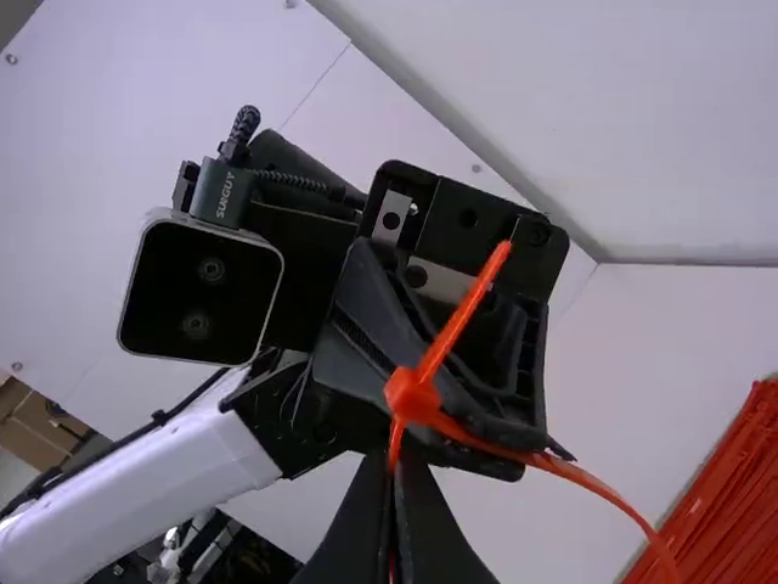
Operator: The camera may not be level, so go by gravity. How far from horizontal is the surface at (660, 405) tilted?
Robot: 0 deg.
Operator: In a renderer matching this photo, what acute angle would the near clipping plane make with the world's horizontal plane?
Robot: 81 deg.
